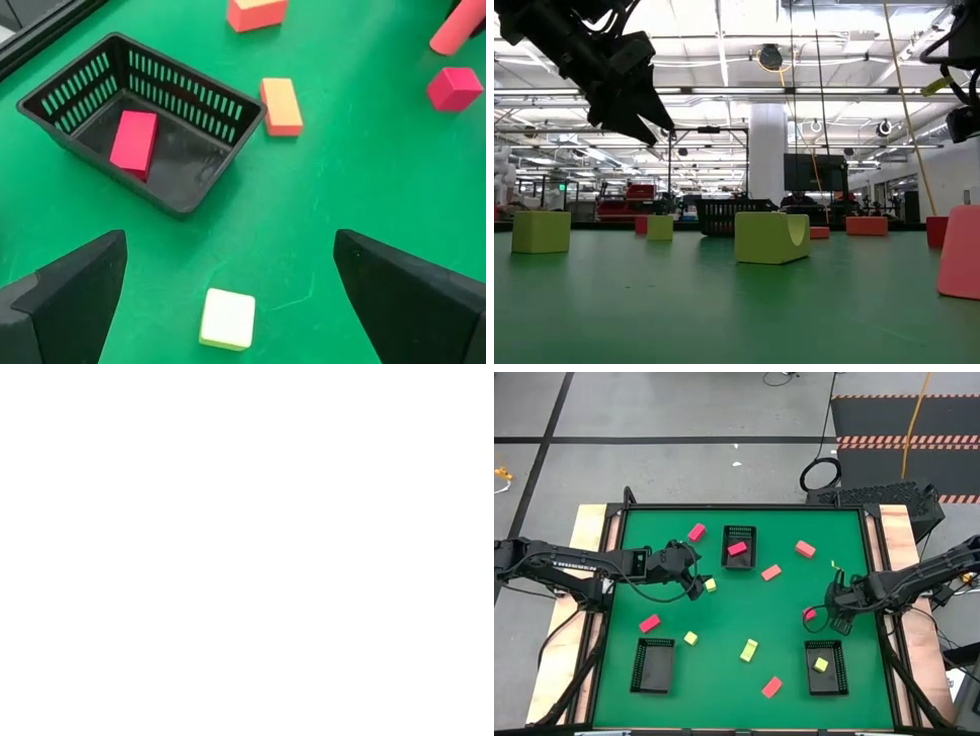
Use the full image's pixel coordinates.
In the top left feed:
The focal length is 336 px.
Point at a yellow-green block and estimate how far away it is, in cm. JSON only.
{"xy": [228, 319], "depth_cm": 20.2}
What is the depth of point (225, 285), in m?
0.24
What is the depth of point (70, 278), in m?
0.07
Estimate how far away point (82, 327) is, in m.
0.08
